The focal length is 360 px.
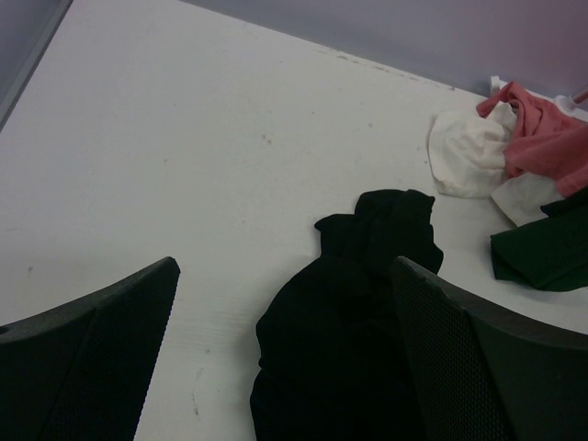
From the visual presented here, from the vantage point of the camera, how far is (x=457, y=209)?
1.846ft

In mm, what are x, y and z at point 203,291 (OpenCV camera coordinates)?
(-106, 75, 394)

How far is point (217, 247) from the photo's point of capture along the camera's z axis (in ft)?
1.379

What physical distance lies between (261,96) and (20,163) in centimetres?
31.9

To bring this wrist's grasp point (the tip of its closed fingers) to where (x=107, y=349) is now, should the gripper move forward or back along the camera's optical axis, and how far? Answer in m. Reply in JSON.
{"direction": "back", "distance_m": 0.048}

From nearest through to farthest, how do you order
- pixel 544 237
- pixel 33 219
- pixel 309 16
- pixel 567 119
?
pixel 33 219, pixel 544 237, pixel 309 16, pixel 567 119

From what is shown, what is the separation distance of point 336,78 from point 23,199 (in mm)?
484

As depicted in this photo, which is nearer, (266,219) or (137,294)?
(137,294)

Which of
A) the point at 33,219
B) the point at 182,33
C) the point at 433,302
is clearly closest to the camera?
the point at 433,302

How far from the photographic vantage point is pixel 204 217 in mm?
432

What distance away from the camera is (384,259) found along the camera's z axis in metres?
0.420

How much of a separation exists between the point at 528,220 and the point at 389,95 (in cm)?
30.8

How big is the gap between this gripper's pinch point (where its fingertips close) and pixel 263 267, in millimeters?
282

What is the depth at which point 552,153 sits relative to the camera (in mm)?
471

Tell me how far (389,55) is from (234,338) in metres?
0.595

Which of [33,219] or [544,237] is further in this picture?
[544,237]

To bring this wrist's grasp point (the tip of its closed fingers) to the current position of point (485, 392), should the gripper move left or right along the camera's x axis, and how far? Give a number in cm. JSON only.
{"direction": "right", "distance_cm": 4.5}

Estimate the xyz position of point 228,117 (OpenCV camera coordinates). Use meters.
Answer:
(-0.102, -0.151, 0.508)

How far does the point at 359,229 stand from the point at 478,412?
36.9 centimetres

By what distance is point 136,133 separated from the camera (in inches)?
17.88

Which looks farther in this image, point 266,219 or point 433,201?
point 433,201

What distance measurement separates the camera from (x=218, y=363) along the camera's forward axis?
367 mm

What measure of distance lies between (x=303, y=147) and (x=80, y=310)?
455 millimetres

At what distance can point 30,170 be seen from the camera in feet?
1.298

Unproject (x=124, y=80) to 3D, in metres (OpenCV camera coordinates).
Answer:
(-0.239, -0.195, 0.484)

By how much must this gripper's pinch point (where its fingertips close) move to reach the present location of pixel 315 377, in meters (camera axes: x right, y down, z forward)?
(0.022, 0.109, 0.162)

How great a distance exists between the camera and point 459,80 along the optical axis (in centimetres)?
73.0
